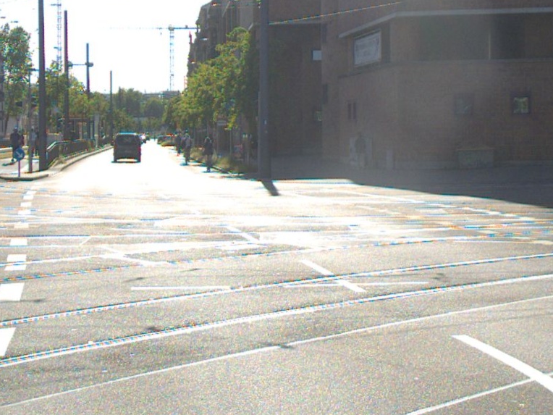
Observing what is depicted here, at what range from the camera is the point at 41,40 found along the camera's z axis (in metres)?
55.1

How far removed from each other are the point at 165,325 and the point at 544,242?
26.1 ft

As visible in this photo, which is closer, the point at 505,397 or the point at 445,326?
the point at 505,397

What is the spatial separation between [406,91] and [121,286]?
3973 cm

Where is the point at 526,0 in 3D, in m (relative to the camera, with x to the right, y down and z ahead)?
(10.74, -8.47, 50.09)

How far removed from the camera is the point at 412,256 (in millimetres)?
15050

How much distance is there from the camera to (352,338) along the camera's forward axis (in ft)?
29.7

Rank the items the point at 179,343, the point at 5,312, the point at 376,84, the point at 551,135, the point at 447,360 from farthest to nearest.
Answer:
the point at 376,84 > the point at 551,135 > the point at 5,312 > the point at 179,343 > the point at 447,360

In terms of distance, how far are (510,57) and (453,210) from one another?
40.7 m

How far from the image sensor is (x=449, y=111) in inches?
2002

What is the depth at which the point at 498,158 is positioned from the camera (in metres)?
50.7

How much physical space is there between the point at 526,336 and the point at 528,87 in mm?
42774

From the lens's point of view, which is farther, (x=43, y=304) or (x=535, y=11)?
(x=535, y=11)

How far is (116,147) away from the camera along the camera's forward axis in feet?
244

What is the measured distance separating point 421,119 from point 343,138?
11620 millimetres

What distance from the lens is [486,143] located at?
50647mm

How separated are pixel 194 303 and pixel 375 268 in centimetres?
338

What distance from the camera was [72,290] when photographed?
12.3 metres

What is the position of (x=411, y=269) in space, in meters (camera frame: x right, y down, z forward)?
(1.58, 0.68, 13.86)

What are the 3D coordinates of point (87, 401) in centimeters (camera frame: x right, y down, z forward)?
(-113, 111, 707)

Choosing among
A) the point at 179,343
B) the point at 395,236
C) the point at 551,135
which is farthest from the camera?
the point at 551,135

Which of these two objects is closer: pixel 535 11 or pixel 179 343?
pixel 179 343

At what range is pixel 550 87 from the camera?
165 ft
